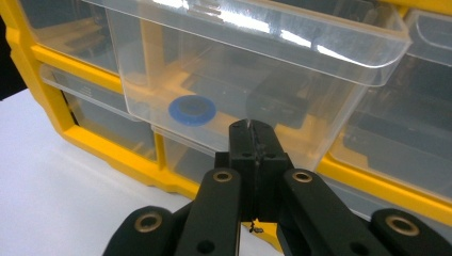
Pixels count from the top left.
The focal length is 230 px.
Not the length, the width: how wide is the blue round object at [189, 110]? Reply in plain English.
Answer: From the image, the width of the blue round object at [189, 110] is estimated at 22 mm.
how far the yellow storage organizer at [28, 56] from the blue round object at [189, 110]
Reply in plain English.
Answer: The vector from the yellow storage organizer at [28, 56] to the blue round object at [189, 110] has a length of 156 mm.
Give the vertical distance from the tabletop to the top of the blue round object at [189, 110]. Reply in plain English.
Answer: Measured up from the tabletop, the highest point of the blue round object at [189, 110] is at 129 mm.
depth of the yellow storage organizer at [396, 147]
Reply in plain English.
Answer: Looking through the camera, the yellow storage organizer at [396, 147] is about 120 mm away.
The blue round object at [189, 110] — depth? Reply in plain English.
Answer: Relative to the camera, the blue round object at [189, 110] sits at a depth of 156 mm.
